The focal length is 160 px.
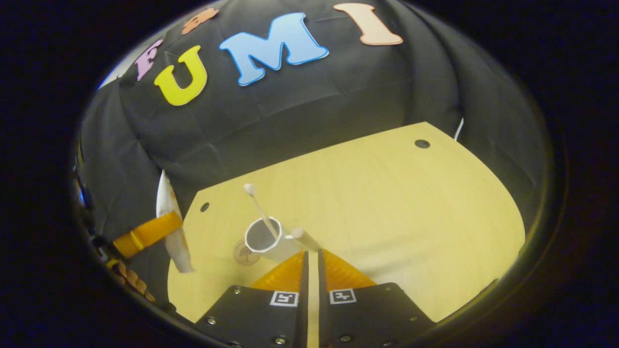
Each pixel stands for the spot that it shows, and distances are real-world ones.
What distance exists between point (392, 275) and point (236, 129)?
734 millimetres

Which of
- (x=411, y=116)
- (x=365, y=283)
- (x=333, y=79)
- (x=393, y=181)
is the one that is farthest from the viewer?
(x=411, y=116)

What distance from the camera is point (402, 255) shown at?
0.224 meters

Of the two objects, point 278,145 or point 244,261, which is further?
point 278,145

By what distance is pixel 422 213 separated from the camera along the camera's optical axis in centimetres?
27.2

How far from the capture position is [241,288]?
0.217 ft

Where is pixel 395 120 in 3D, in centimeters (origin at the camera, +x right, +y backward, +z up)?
(34.7, -54.2, 24.8)

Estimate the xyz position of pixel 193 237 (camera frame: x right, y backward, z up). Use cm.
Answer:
(-42.2, -41.6, -25.7)

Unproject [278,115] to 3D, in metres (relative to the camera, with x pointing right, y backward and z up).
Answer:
(-0.118, -0.558, 0.253)

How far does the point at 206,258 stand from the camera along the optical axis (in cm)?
33.6

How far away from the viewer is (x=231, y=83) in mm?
463

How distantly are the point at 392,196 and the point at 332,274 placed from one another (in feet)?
0.996

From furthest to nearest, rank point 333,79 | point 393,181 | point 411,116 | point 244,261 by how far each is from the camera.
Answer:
point 411,116 → point 333,79 → point 393,181 → point 244,261

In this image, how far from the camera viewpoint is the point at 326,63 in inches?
16.48

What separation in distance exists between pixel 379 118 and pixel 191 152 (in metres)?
0.892

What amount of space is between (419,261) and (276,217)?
1.195ft

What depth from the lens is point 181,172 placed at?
718 mm

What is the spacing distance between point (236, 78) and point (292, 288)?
68.1cm

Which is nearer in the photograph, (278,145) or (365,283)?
(365,283)

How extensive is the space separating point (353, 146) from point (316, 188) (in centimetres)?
23.9

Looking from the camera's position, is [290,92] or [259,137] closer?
[290,92]

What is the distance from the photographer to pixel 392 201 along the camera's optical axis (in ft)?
1.078

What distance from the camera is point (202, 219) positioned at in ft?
1.583
